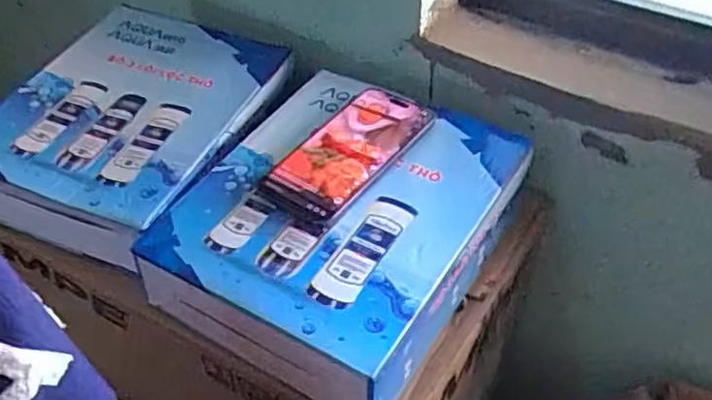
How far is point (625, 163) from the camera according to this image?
1.930 feet

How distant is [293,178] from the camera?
55.6 cm

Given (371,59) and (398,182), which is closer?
(398,182)

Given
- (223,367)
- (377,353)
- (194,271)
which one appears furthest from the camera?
(223,367)

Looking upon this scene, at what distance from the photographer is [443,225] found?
1.726 ft

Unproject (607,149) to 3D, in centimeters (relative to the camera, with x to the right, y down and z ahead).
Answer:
(21.2, -4.3, 59.2)

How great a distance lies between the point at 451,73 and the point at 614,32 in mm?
144

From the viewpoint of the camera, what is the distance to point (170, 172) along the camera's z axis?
58.3 centimetres

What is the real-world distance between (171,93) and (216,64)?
5.5cm

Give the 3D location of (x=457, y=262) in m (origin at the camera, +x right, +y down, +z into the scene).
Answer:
(0.075, 0.047, 0.516)

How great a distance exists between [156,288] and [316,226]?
0.465ft

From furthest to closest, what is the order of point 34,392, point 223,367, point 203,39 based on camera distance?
1. point 203,39
2. point 223,367
3. point 34,392

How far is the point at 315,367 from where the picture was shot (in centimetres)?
47.6

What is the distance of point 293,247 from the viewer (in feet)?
1.690

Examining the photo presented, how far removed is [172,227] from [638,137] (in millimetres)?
383

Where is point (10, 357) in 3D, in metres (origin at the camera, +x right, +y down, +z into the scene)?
(-0.158, 0.072, 0.307)

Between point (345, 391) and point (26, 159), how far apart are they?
1.161 ft

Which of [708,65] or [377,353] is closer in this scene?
[377,353]

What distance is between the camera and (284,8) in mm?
700

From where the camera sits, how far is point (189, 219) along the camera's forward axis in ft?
1.783

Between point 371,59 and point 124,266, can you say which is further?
point 371,59

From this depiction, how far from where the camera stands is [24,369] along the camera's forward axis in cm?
31.3

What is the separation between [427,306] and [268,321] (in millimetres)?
111
